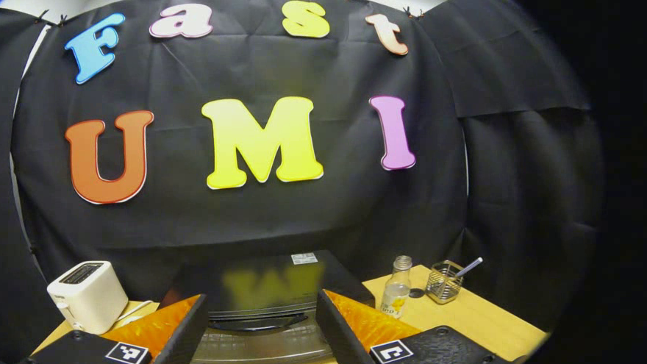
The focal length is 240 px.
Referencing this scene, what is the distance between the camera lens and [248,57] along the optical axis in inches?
24.21

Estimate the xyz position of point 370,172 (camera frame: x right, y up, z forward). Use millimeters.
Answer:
(151, 35, 745)

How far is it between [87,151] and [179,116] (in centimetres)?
31.0

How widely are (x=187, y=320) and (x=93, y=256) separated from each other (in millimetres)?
700

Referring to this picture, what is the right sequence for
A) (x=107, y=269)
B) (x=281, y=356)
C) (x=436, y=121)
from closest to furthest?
(x=281, y=356)
(x=107, y=269)
(x=436, y=121)

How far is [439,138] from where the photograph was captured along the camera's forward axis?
877 mm

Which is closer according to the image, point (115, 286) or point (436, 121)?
point (115, 286)

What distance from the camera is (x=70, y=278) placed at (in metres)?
0.247

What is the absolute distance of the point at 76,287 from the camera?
0.727 ft

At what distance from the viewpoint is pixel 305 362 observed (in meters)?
0.301

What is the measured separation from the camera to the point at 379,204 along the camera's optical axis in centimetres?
76.4

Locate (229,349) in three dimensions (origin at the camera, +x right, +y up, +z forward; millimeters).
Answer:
(-142, -338, 291)

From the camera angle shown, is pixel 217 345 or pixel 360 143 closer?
pixel 217 345

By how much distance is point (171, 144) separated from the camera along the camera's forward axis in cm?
52.4

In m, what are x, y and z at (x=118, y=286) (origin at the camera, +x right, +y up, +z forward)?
(-0.519, -0.318, 0.382)

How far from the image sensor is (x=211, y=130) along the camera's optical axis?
0.568m

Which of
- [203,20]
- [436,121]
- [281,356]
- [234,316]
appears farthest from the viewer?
[436,121]

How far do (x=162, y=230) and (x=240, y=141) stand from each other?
353mm

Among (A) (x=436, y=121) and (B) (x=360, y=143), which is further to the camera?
(A) (x=436, y=121)

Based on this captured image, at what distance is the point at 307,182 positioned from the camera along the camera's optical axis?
669mm

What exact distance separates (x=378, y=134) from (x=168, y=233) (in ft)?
2.386

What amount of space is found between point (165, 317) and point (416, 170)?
86.9cm

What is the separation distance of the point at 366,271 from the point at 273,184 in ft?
1.547
